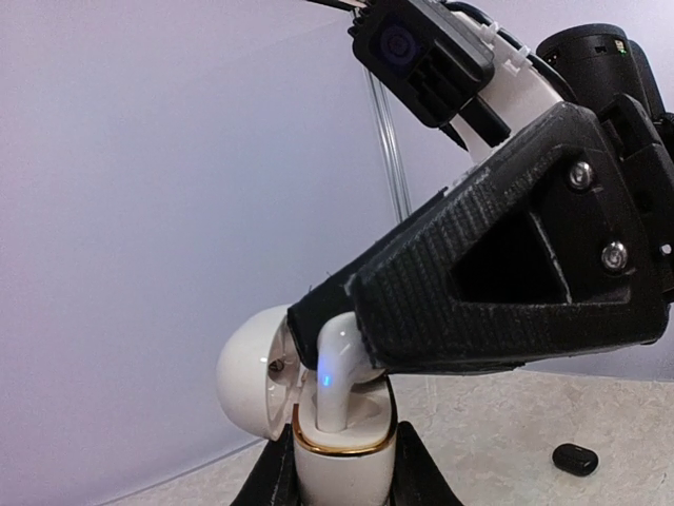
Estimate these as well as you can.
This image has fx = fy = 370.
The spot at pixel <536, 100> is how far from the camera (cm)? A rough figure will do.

Around 11 cm

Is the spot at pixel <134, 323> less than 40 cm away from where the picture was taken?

Nope

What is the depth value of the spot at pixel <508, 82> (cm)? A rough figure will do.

Around 12 cm

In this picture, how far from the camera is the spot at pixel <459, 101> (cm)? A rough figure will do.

Around 11 cm

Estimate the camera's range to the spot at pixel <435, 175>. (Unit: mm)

Around 849 mm

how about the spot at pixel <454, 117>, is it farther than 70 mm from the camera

Yep

